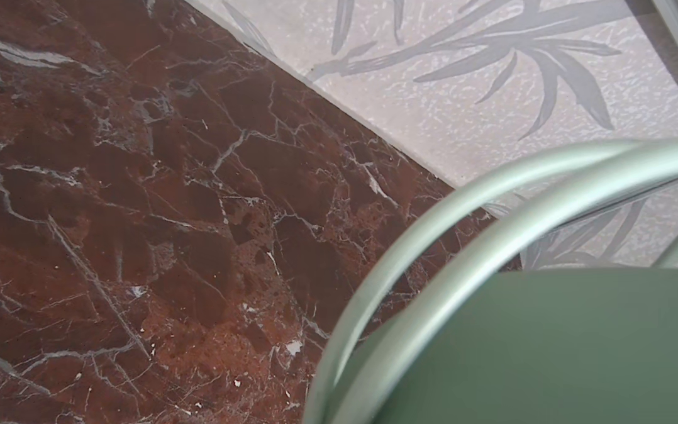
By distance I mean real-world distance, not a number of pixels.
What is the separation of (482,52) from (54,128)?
564 millimetres

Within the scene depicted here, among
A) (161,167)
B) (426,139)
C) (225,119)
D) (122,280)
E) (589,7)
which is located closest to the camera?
(122,280)

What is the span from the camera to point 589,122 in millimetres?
759

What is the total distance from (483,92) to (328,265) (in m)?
0.385

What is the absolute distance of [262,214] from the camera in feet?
1.623

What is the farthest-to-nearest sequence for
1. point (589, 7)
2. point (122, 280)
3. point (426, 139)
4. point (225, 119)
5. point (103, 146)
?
point (426, 139)
point (589, 7)
point (225, 119)
point (103, 146)
point (122, 280)

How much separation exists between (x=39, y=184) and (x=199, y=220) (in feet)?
0.471

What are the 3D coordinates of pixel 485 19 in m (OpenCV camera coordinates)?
(0.198, -0.244, 0.610)

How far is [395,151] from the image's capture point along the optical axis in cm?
74.6

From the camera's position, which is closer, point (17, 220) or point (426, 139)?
point (17, 220)

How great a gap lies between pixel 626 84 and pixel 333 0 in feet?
1.545

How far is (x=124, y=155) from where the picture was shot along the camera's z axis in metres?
0.407

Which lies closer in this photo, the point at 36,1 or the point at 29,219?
the point at 29,219

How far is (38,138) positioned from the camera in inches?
14.14

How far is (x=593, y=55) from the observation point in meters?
0.654

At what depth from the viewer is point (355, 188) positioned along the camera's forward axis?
63.0cm

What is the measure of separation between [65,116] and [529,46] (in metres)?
0.605

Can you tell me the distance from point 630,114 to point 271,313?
677 mm

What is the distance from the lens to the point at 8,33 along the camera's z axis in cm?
37.7

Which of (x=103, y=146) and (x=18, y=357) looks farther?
(x=103, y=146)

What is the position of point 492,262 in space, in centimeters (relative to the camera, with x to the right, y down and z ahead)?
(2.4, 0.8, 6.8)

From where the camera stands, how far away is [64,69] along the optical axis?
400 mm

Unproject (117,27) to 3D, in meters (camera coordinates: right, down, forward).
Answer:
(-0.242, -0.186, 0.460)
